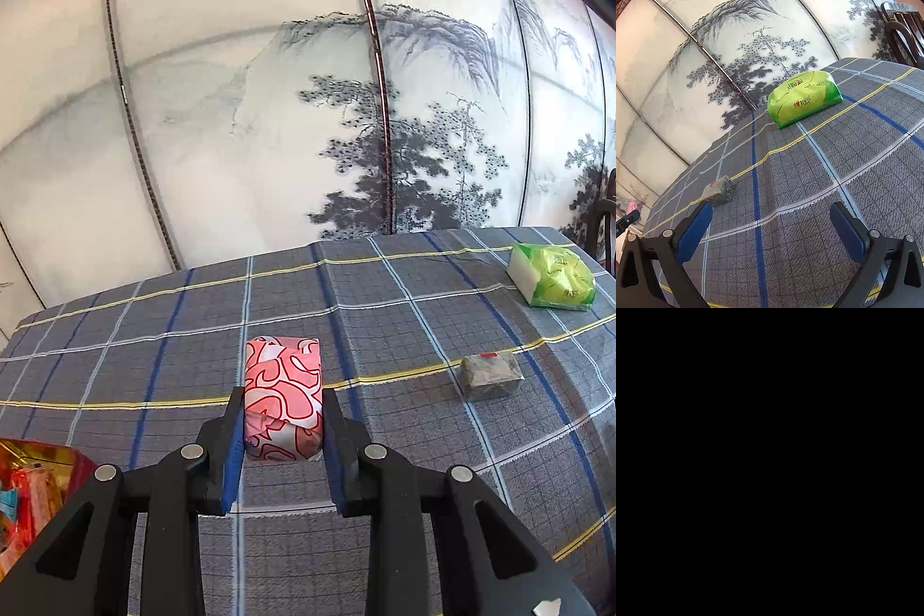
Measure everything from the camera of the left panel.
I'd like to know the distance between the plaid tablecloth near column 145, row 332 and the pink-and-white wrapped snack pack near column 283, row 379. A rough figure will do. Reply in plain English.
Roughly 33 cm in a straight line.

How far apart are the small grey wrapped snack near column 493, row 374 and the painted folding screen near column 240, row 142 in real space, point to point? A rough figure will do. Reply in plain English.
Around 55 cm.

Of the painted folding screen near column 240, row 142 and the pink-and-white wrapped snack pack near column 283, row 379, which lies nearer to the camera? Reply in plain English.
The pink-and-white wrapped snack pack.

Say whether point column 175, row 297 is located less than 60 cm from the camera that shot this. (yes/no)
yes

